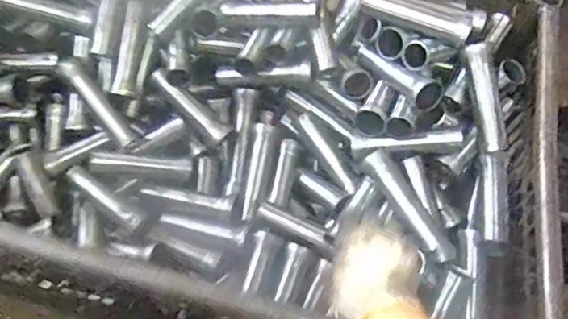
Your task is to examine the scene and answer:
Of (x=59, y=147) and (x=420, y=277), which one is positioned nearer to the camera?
(x=420, y=277)

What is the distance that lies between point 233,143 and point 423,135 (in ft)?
1.140

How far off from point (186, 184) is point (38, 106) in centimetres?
33.5

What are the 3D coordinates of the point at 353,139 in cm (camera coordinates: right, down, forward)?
(12.2, -3.6, 95.3)

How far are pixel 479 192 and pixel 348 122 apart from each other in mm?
265

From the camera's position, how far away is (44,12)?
3.147 feet

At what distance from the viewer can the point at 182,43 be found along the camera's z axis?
99.0 centimetres

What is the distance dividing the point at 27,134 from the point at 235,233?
46.8 centimetres

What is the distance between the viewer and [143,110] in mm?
1022

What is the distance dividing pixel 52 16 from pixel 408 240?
779 mm

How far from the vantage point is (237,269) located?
2.957 ft

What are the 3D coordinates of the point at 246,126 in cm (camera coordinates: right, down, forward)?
(-7.5, -6.3, 99.8)

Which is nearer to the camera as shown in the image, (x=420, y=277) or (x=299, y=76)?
(x=420, y=277)

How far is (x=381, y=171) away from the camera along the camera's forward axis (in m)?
0.924

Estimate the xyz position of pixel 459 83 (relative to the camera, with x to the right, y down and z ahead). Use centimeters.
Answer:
(30.9, -13.7, 96.0)

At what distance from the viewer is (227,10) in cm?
97.7

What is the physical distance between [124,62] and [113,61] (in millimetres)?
23

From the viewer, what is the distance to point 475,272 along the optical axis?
2.979 ft

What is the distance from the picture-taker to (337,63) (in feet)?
3.226

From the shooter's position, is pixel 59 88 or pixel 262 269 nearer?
pixel 262 269

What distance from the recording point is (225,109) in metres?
0.999
